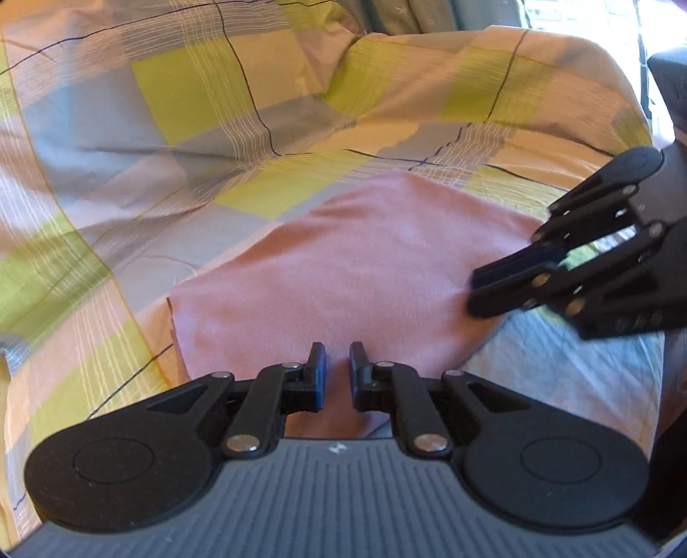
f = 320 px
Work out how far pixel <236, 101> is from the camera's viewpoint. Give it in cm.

43.4 centimeters

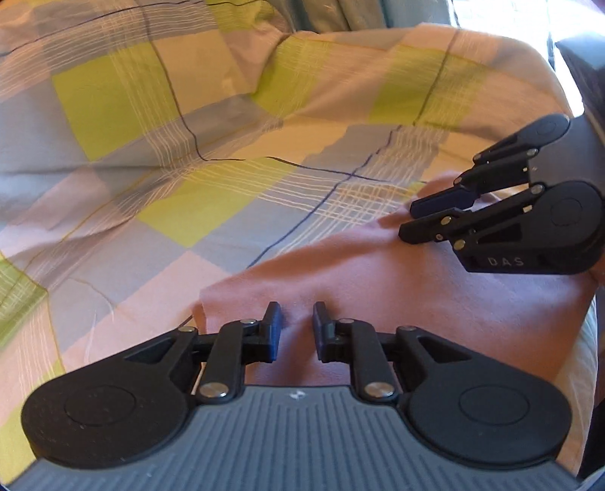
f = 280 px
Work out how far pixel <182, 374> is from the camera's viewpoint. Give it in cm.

7.1 centimeters

